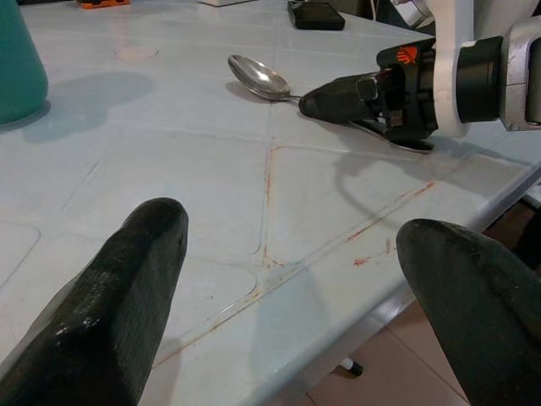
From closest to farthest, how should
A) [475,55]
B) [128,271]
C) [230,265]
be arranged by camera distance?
[128,271] → [230,265] → [475,55]

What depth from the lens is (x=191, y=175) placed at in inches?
8.25

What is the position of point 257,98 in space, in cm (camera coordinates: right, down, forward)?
(-1.4, -8.9, 29.9)

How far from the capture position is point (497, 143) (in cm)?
24.6

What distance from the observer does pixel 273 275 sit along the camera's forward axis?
0.154 m

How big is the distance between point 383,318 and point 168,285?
0.105 meters

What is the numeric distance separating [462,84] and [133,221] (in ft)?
0.622

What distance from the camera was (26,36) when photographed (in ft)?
0.791

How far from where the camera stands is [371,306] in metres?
0.144

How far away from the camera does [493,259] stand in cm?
7.0

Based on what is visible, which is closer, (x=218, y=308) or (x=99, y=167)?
(x=218, y=308)

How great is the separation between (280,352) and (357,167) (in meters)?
0.132

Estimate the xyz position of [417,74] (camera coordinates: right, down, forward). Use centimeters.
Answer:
(8.5, -7.4, 20.1)

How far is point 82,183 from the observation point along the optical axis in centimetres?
20.2

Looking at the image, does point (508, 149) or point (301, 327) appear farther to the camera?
point (508, 149)

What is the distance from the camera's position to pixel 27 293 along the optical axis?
14.2 cm

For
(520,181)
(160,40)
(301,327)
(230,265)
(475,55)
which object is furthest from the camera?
(160,40)

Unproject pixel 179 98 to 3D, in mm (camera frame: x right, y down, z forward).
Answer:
(-81, -88, 297)

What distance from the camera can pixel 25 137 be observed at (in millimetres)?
243

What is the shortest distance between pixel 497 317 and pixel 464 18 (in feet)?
0.614

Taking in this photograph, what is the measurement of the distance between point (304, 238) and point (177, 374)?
0.274 ft

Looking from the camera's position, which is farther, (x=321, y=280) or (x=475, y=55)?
(x=475, y=55)

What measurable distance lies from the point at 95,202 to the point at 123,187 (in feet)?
0.058
